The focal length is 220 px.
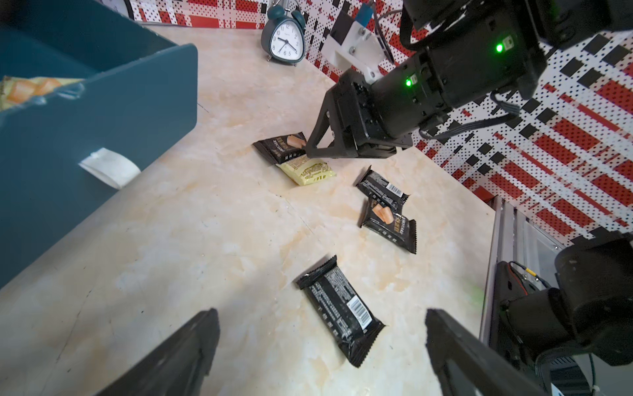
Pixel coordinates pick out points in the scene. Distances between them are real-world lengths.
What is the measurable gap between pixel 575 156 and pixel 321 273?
0.528 m

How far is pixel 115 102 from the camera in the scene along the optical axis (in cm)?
11.9

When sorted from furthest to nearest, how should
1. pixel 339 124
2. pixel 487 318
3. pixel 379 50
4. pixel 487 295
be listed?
pixel 487 295 → pixel 487 318 → pixel 379 50 → pixel 339 124

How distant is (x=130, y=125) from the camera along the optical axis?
134mm

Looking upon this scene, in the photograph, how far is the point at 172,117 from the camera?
16.8cm

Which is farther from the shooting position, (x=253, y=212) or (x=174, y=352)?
(x=253, y=212)

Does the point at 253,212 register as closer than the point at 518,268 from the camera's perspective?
Yes

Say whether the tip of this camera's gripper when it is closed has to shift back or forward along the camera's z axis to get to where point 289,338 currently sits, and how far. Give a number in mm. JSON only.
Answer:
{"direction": "forward", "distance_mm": 105}

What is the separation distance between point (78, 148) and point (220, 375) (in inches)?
6.57

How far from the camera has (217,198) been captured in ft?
0.839

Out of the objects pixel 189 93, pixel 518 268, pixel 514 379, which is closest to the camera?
pixel 514 379

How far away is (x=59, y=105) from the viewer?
0.314 feet

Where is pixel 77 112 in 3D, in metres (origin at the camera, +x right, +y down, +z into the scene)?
(-0.113, -0.036, 0.103)

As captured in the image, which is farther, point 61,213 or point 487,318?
point 487,318

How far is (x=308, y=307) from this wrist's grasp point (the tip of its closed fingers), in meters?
0.138

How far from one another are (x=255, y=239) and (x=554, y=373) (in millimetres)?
397

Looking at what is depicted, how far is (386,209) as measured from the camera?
1.039 feet

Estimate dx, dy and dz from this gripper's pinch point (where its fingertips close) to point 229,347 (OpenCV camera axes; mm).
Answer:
(-73, 65, 85)

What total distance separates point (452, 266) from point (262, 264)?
27.1cm

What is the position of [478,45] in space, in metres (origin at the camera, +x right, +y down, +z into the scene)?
(0.109, -0.096, 0.152)

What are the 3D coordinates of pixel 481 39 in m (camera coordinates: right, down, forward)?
(0.109, -0.099, 0.151)

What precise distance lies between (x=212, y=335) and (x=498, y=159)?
60.1 centimetres

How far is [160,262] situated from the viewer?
198 mm

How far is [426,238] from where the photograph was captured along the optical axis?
340mm

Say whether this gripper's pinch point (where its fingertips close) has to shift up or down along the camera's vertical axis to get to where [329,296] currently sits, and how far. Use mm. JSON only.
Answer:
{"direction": "down", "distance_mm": 43}

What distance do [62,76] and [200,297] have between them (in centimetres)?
20.0

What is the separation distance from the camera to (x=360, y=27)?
23.0cm
